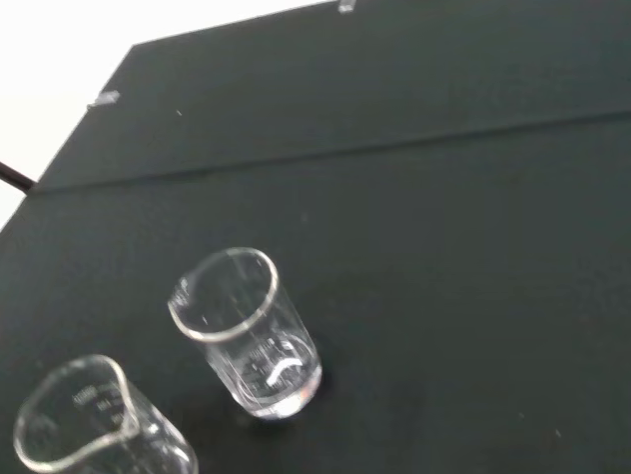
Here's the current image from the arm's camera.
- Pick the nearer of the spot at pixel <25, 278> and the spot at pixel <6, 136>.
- The spot at pixel <25, 278>.
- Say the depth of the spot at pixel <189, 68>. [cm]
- 81.8 cm.
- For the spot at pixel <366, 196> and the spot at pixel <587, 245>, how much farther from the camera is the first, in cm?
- 10.5 cm.
